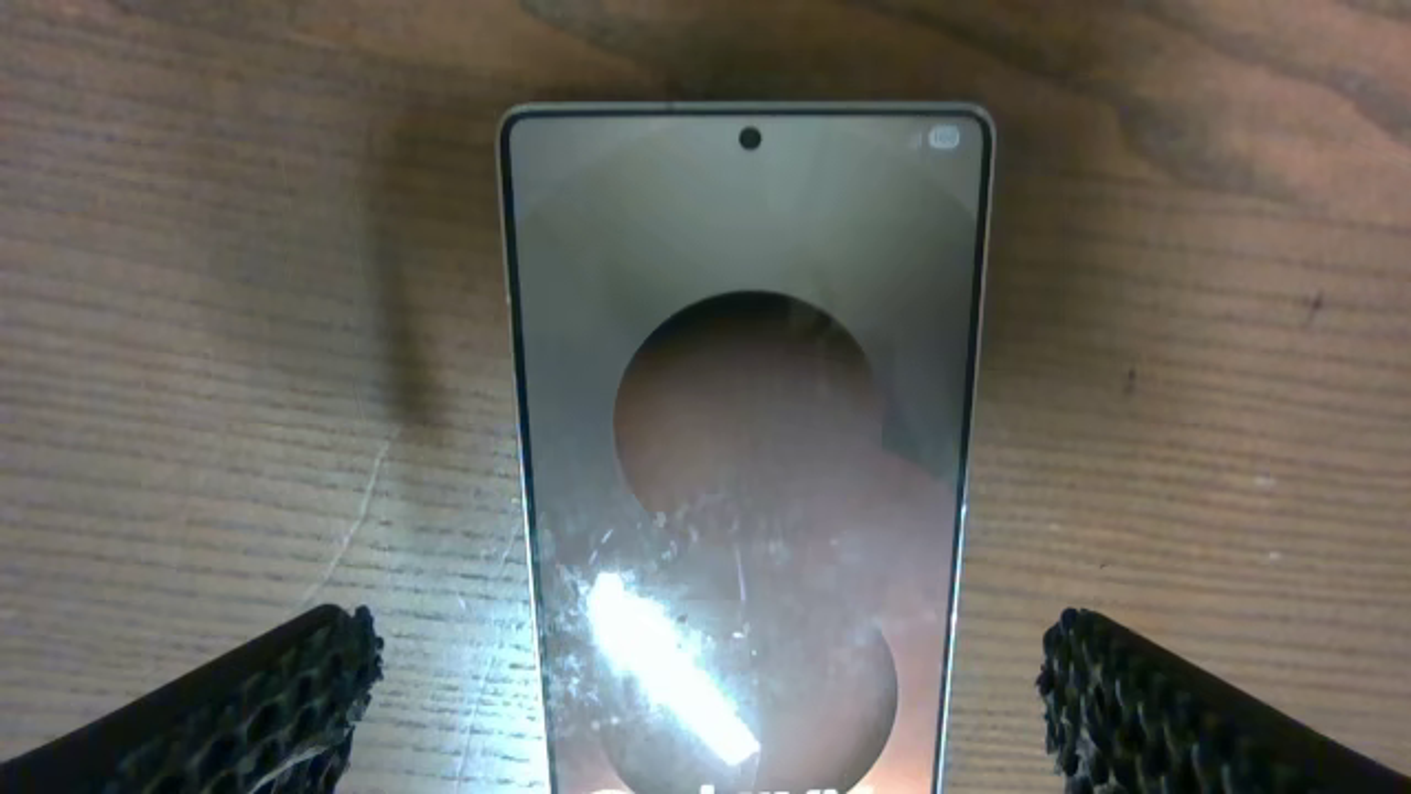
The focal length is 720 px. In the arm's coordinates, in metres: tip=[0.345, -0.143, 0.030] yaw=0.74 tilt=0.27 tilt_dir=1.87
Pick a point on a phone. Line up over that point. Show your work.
Phone: at (746, 239)
Spot straight below the gripper: (681, 535)
Offset right in the image ≈ 0.010 m
Offset up in the image ≈ 0.054 m
Image right, in the arm's axes = (cos(yaw), sin(yaw)) = (cos(0.74), sin(0.74)) = (0.738, 0.674)
Image up, in the arm's axes = (-sin(yaw), cos(yaw)) = (-0.674, 0.738)
Move = offset right * image right + offset up * image up = 0.010 * (0.738, 0.674) + 0.054 * (-0.674, 0.738) = (-0.029, 0.047) m
New position = tip + move = (0.345, -0.143) + (-0.029, 0.047) = (0.316, -0.096) m
Distance to move = sqrt((-0.029)^2 + 0.047^2) = 0.055 m
Lined up before moving (within 0.02 m)? 0.055 >= 0.02, so no
